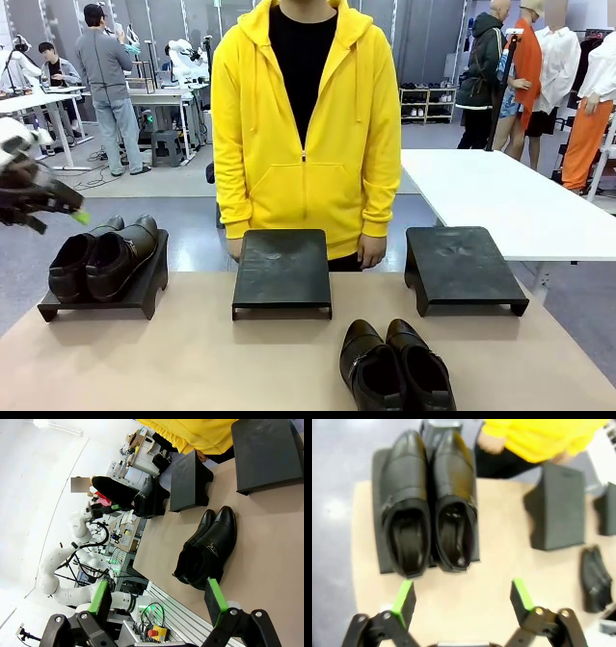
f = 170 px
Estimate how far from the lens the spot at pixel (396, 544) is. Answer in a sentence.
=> By my estimate, the spot at pixel (396, 544) is 25.2cm from the camera.
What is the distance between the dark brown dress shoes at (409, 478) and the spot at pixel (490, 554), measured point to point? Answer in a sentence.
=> The straight-line distance between the dark brown dress shoes at (409, 478) and the spot at pixel (490, 554) is 28.1cm.
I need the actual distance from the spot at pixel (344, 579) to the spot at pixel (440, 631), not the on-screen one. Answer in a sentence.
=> distance from the spot at pixel (344, 579) to the spot at pixel (440, 631) is roughly 113.3cm
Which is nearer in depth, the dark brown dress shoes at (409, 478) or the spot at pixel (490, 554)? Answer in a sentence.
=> Comparing the dark brown dress shoes at (409, 478) and the spot at pixel (490, 554), the smaller distance from the camera belongs to the dark brown dress shoes at (409, 478).
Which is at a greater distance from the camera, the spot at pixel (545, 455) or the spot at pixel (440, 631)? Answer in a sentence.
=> Of the spot at pixel (545, 455) and the spot at pixel (440, 631), the more distant from the viewpoint is the spot at pixel (545, 455).
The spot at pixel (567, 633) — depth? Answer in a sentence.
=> In camera coordinates, the spot at pixel (567, 633) has a depth of 7.3cm.
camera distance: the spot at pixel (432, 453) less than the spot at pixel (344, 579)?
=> Yes.
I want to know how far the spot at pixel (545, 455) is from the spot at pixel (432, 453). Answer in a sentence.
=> The spot at pixel (432, 453) lies at a distance from the spot at pixel (545, 455) of about 47.8cm.
